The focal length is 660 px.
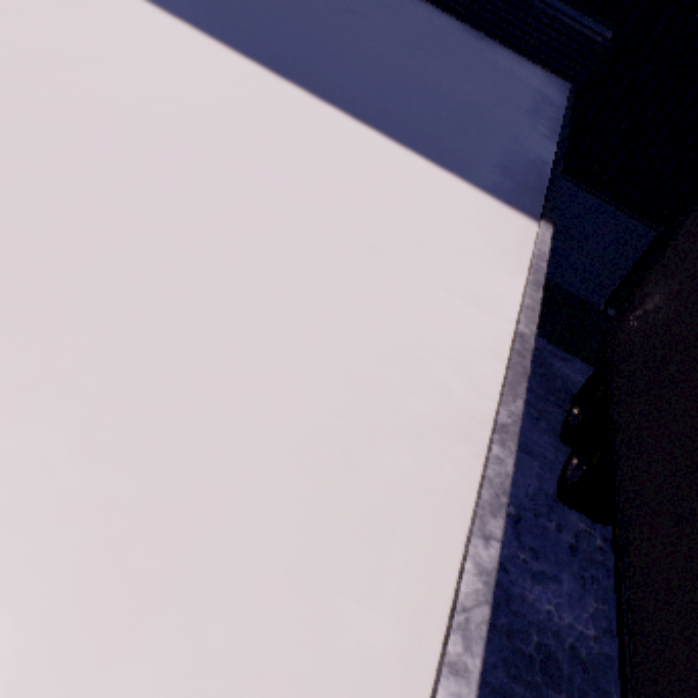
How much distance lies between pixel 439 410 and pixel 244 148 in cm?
118

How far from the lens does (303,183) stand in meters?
2.11

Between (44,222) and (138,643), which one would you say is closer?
(138,643)

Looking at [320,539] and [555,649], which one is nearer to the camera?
[320,539]

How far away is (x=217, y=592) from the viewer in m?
0.91

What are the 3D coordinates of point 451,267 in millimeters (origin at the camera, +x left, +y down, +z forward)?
(-338, -264, 2071)

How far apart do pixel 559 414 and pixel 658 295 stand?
2.41m

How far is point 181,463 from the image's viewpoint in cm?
106

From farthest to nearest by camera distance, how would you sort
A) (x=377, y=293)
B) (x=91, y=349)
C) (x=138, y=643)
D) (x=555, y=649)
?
(x=555, y=649)
(x=377, y=293)
(x=91, y=349)
(x=138, y=643)

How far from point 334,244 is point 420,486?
34.0 inches

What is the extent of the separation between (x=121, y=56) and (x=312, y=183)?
0.82m

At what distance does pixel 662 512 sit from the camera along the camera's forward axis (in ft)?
17.5

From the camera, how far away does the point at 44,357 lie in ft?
3.68

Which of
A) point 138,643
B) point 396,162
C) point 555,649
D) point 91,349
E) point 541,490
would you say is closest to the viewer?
point 138,643

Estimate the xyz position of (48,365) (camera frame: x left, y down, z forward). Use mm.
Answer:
(473, 25, 1113)

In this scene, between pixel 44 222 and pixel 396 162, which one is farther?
pixel 396 162

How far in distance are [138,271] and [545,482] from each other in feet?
25.5

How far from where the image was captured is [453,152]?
3177 mm

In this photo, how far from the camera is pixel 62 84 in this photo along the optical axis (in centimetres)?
196

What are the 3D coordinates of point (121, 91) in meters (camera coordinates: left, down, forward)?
(0.68, -0.80, 2.10)

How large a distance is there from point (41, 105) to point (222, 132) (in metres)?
0.54

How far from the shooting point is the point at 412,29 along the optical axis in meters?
5.93

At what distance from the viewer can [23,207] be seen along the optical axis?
1.42 metres
